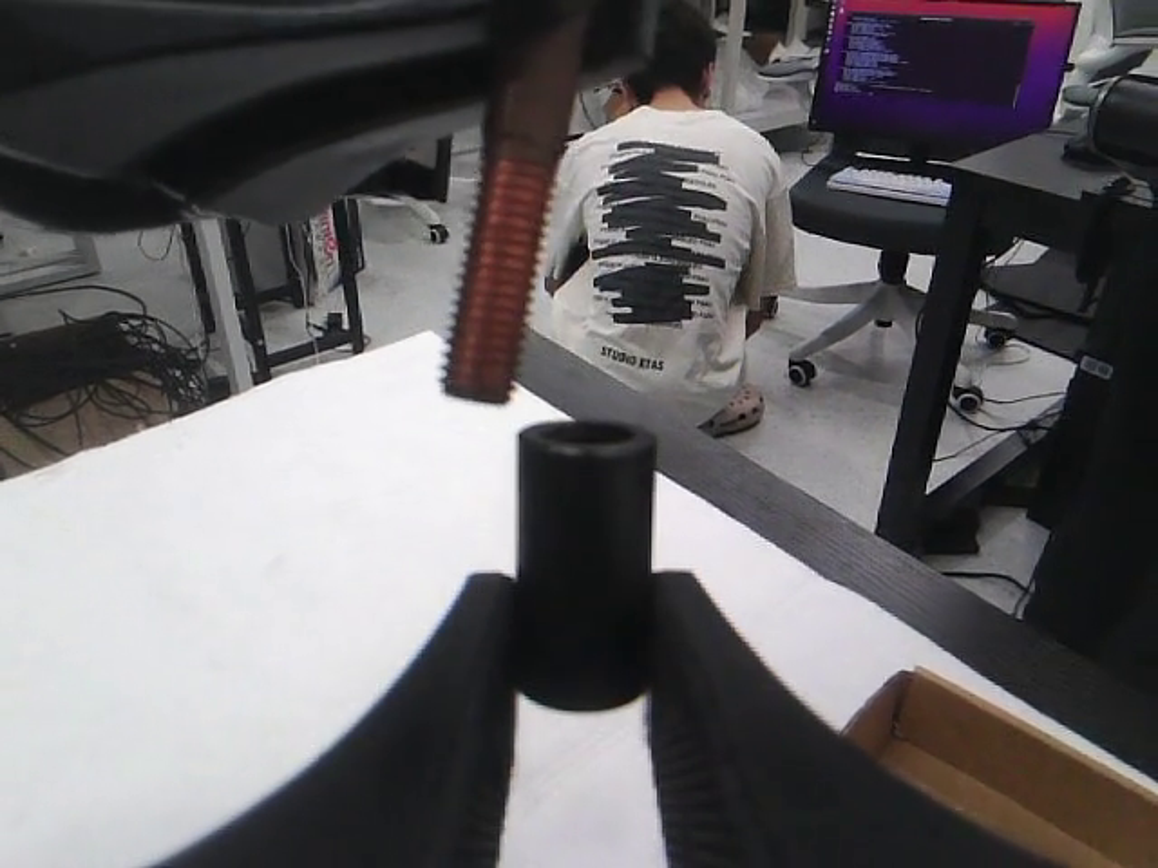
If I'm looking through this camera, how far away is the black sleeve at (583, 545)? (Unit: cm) Around 11 centimeters.
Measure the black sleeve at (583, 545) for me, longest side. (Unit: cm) Around 4 centimeters.
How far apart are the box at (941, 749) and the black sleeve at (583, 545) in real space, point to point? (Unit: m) Around 0.38 meters.
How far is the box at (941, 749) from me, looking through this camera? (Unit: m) Around 0.41 meters.
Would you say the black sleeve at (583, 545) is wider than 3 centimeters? No.
